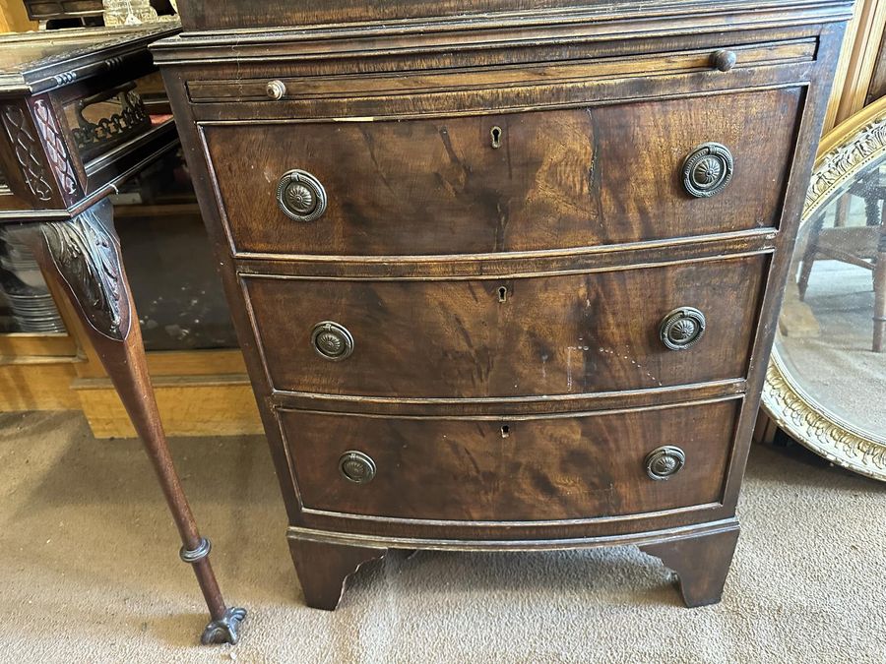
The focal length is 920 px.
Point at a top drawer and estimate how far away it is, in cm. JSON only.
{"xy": [507, 176], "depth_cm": 83.4}
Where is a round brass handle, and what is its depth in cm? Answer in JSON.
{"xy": [708, 170], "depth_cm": 82.8}
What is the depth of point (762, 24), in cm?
77.1
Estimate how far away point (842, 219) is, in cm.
118.4
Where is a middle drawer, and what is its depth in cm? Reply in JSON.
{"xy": [509, 330], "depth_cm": 91.3}
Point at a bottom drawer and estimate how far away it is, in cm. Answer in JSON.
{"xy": [510, 461], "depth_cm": 100.7}
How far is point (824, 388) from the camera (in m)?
1.255
